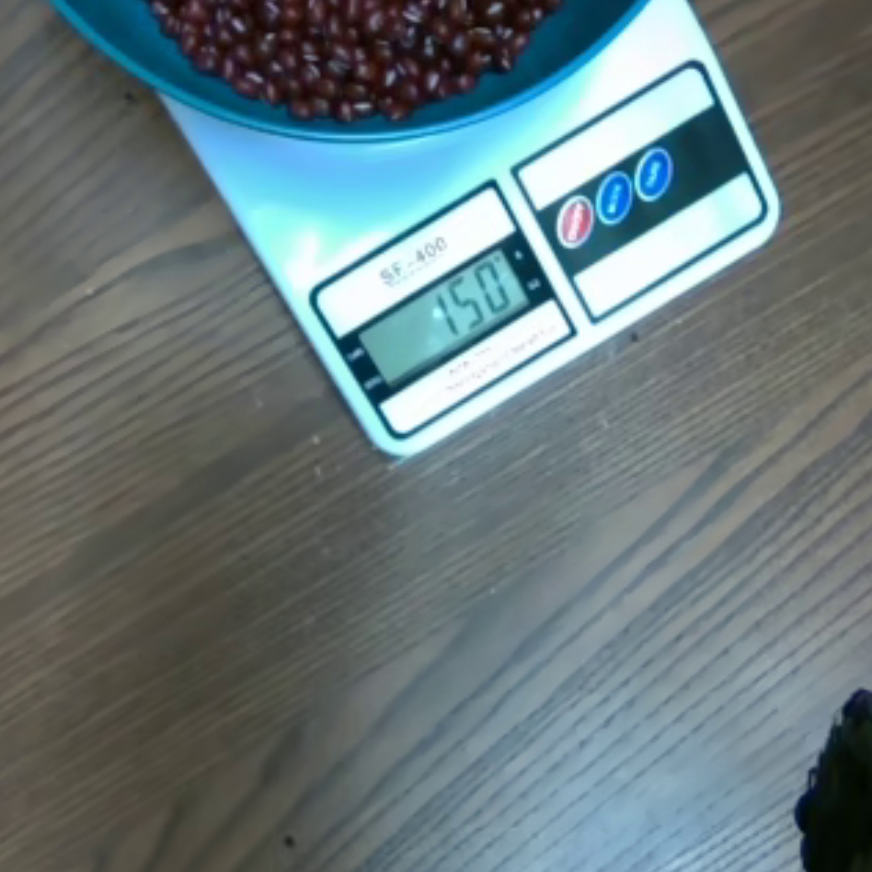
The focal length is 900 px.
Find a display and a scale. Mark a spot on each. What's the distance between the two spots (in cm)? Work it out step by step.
Display: at (473, 302), depth ≈ 28.5 cm
Scale: at (473, 246), depth ≈ 27.9 cm
Gap in the image plane ≈ 1.6 cm
Depth gap = 28.5 - 27.9 = 0.6 cm
Straight-line distance = √(gap in the image plane² + depth gap²) = √(1.6² + 0.6²) = 1.7 cm
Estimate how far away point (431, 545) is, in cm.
31.0
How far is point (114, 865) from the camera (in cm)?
31.5
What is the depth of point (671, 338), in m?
0.31
